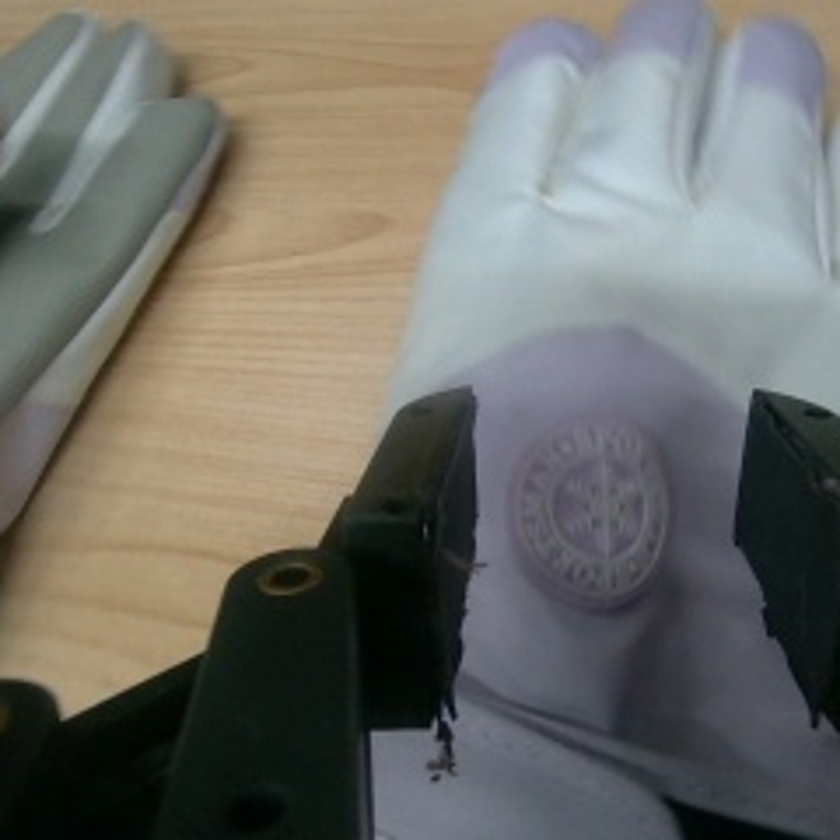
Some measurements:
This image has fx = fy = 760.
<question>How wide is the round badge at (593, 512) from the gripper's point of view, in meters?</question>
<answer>0.021 m</answer>
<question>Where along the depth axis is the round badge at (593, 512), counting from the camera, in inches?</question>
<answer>4.0 in</answer>
